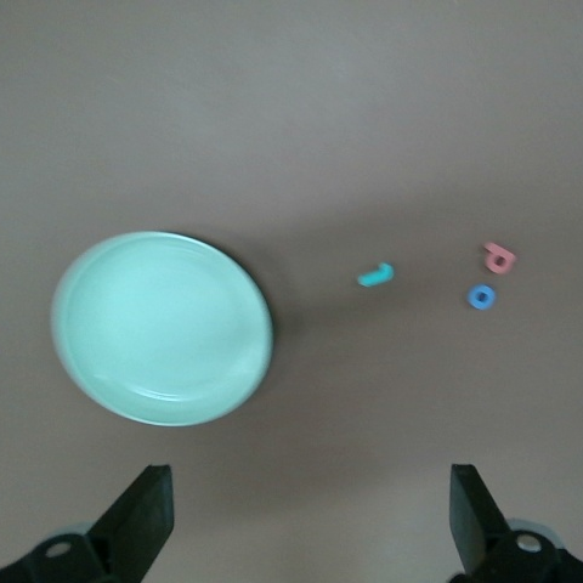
**Question:** How far forward along the tool axis does the mint-green plate near <164, 334> sit relative to the gripper's fingertips?
**Answer:** approx. 306 mm

**Question:** lateral offset of the mint-green plate near <164, 334> from the gripper fingers?
**Answer:** 168 mm left

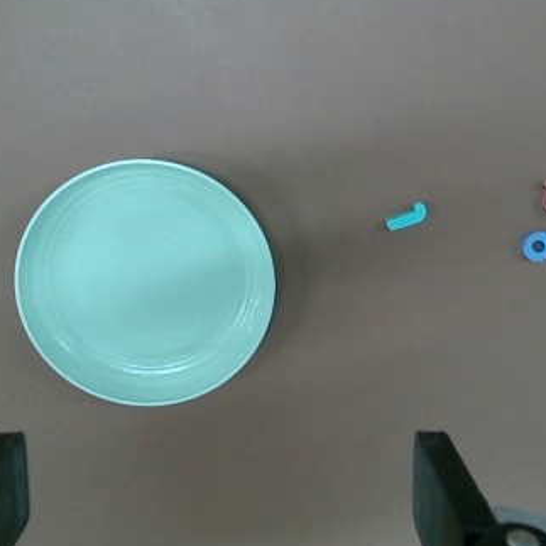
**Question:** How far forward along the tool axis does the mint-green plate near <144, 267> sit relative to the gripper's fingertips?
**Answer:** approx. 353 mm

**Question:** lateral offset of the mint-green plate near <144, 267> from the gripper fingers?
**Answer:** 85 mm left

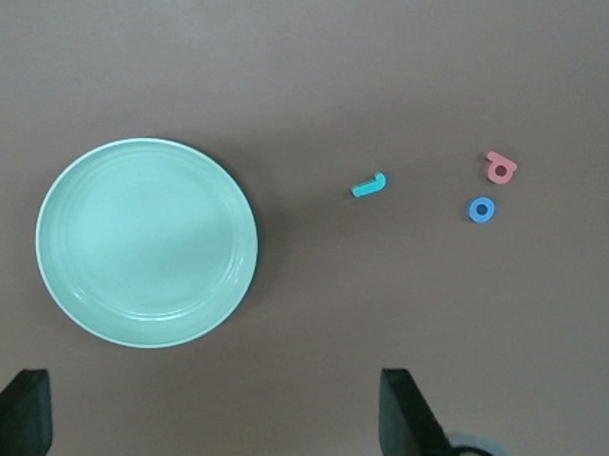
**Question:** How far forward along the tool axis does the mint-green plate near <147, 229> sit relative to the gripper's fingertips?
**Answer:** approx. 353 mm

**Question:** lateral offset of the mint-green plate near <147, 229> from the gripper fingers?
**Answer:** 87 mm left

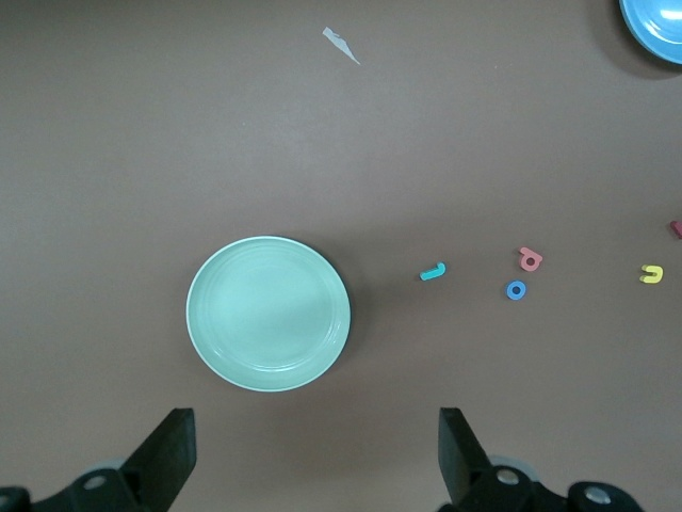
**Question:** How far forward along the tool axis does the mint-green plate near <269, 306> sit relative to the gripper's fingertips?
**Answer:** approx. 354 mm

**Question:** lateral offset of the mint-green plate near <269, 306> from the gripper fingers?
**Answer:** 85 mm left

